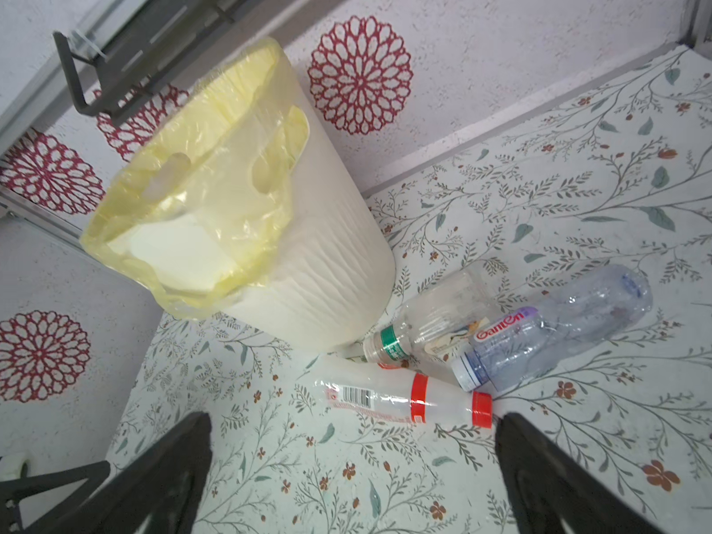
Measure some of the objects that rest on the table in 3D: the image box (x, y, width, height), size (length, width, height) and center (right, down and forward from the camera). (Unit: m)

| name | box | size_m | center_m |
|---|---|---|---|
| clear plastic bottle | [452, 265, 200, 127] | [0.182, 0.046, 0.055] | [0.186, 0.065, 0.291] |
| clear plastic bottle | [363, 263, 135, 101] | [0.160, 0.056, 0.064] | [0.086, 0.070, 0.351] |

